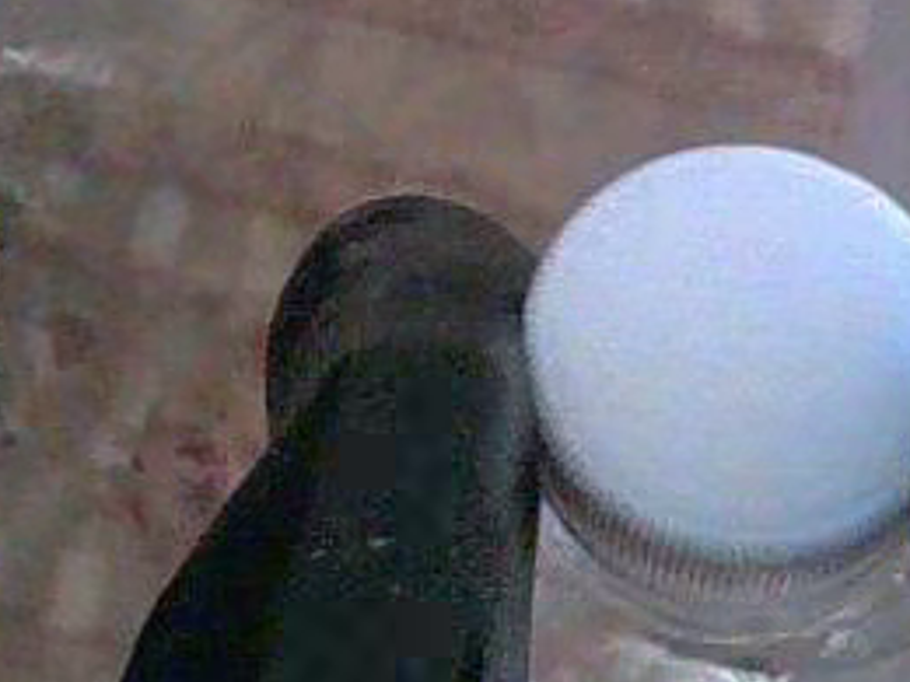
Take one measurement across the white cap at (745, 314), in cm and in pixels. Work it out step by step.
True span ≈ 2.5 cm
Edge pixels: (745, 148), (745, 564)
Span in the image = 564 − 148 = 416 px
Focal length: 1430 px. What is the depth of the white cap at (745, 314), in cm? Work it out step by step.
Depth = focal length × true span / span in the image = 1430 × 2.5 / 416 = 8.6 cm
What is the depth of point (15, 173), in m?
0.678
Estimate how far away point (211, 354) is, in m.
0.673
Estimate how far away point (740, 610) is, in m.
0.086
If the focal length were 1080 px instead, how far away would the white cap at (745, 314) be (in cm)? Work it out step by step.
Depth = focal length × true span / span in the image = 1080 × 2.5 / 416 = 6.5 cm
